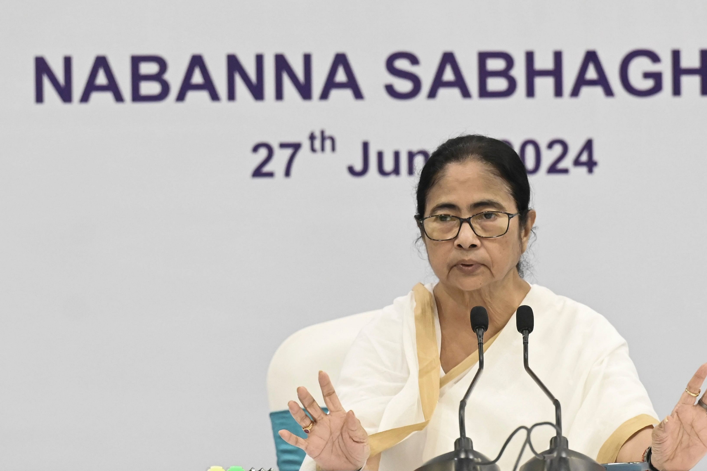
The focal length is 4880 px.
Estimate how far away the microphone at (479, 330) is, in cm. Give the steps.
Edge pixels: (481, 306), (465, 437)
Actual size across the view ≈ 15.8 cm
Apparent size = sqrt((481 - 465)^2 + (437 - 306)^2) = 132 px
Distance from the camera = focal length * actual size / apparent size = 4880 * 15.8 / 132 = 584.1 cm
